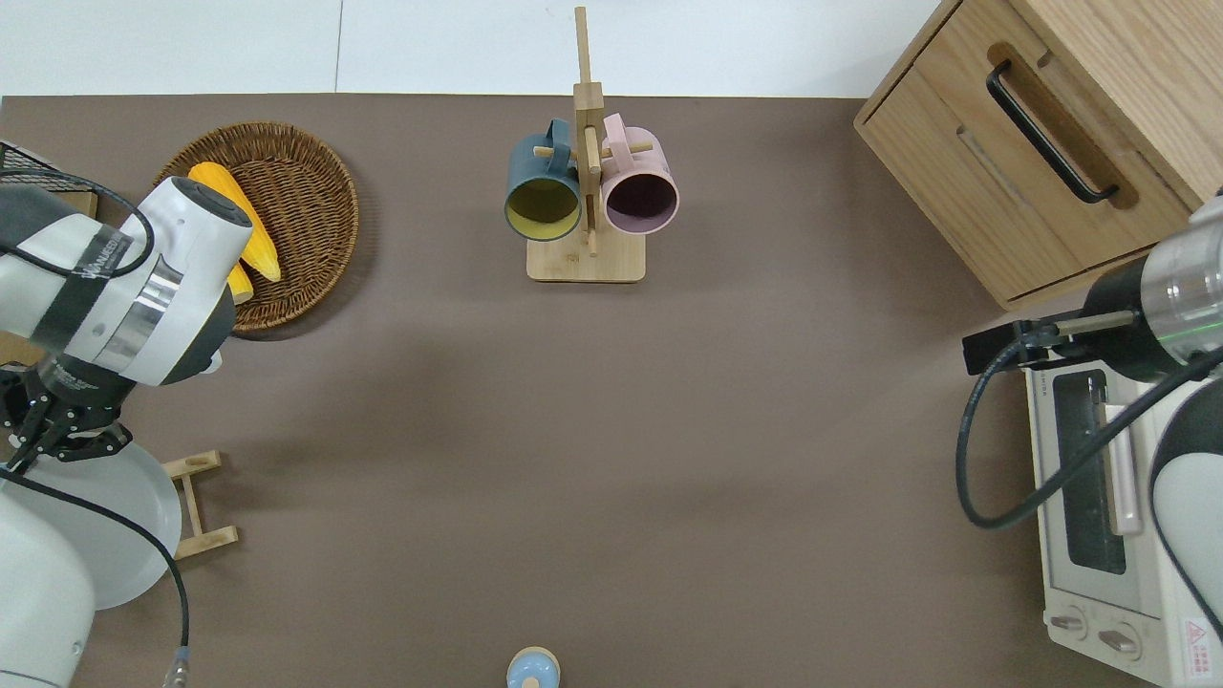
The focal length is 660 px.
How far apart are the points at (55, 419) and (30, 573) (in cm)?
33.0
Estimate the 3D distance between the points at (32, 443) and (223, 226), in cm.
32.7
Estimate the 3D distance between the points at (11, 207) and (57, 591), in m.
0.248
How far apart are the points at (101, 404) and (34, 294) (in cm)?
20.8
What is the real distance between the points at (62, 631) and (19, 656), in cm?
2.4
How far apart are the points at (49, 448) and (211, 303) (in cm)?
29.0
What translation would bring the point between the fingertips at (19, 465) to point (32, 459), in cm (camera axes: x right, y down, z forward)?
2.5, -0.9, -1.4
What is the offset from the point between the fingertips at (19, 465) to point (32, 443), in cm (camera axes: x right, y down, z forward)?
2.2, -2.3, -1.1
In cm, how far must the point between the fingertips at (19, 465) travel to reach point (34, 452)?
3.8
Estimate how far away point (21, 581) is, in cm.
36.5
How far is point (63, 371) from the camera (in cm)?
58.2
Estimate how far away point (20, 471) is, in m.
0.645
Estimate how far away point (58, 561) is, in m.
0.385
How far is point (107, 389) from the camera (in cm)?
60.0
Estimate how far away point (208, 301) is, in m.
0.513
